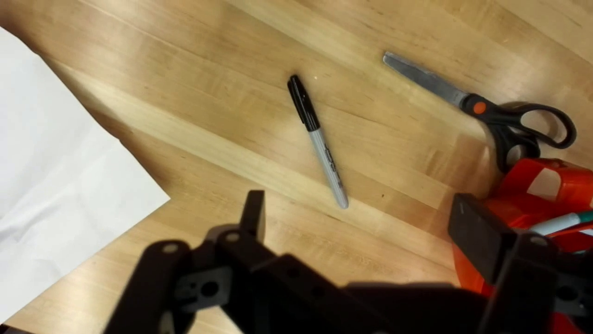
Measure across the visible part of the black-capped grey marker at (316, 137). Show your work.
Actual size ≈ 13.8 cm
Opposite edges: (291, 75), (345, 208)
Size in pixels = √((345 - 291)² + (208 - 75)²) = 144 px
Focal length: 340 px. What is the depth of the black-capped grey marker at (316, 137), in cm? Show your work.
Distance = focal length × actual size / size in pixels = 340 × 13.8 / 144 = 32.6 cm
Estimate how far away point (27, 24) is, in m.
0.274
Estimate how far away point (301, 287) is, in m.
0.084
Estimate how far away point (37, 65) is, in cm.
27.7
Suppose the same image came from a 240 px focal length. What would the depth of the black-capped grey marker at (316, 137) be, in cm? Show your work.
Distance = focal length × actual size / size in pixels = 240 × 13.8 / 144 = 23.0 cm
